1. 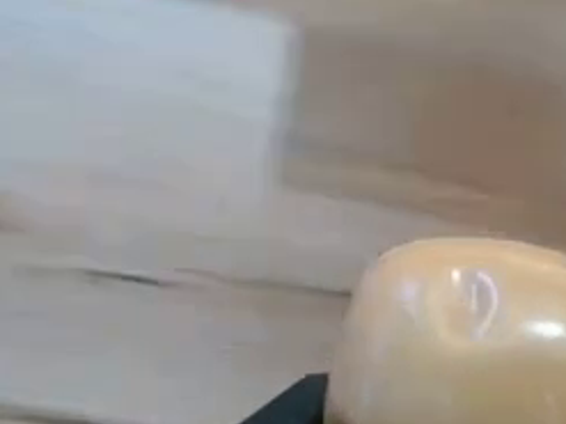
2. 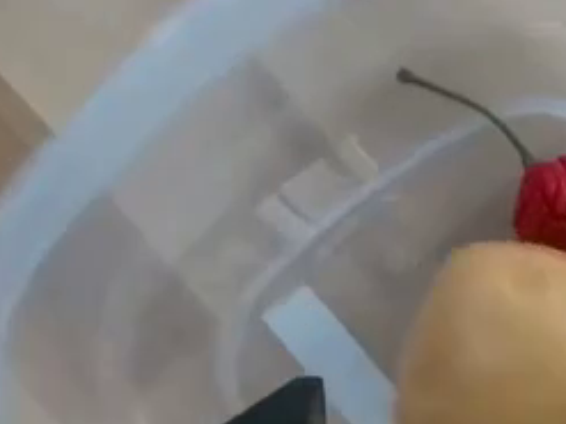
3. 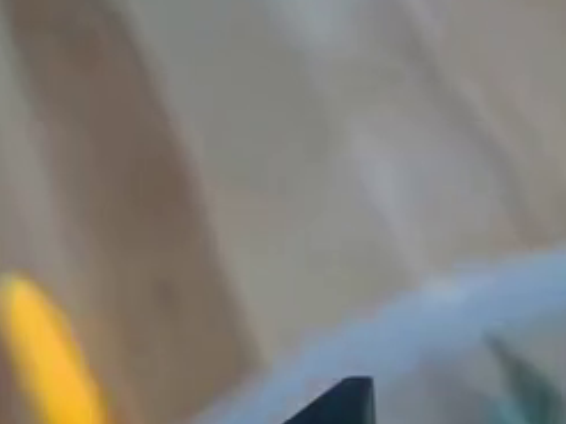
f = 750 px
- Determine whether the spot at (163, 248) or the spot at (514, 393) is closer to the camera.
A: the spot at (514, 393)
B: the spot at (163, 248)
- A: the spot at (514, 393)
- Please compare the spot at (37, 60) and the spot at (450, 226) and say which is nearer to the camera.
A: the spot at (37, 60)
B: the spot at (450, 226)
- B: the spot at (450, 226)
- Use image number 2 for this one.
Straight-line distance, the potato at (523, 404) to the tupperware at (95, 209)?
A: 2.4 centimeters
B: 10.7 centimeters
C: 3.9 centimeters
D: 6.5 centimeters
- B: 10.7 centimeters
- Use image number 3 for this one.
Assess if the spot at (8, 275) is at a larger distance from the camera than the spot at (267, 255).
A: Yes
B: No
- A: Yes
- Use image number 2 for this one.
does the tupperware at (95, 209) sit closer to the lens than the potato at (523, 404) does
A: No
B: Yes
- A: No
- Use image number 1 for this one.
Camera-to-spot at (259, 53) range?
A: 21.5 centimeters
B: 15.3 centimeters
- B: 15.3 centimeters
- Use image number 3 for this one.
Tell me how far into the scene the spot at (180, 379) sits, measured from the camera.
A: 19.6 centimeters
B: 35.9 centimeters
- A: 19.6 centimeters
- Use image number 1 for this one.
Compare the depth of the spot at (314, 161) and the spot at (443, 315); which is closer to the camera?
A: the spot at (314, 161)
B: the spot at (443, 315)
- B: the spot at (443, 315)
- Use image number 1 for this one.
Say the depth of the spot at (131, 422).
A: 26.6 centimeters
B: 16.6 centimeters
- B: 16.6 centimeters
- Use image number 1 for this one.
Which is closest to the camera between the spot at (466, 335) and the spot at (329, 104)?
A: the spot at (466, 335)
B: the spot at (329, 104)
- A: the spot at (466, 335)
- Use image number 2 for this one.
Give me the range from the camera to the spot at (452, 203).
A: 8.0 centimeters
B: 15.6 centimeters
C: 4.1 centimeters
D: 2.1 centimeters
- B: 15.6 centimeters
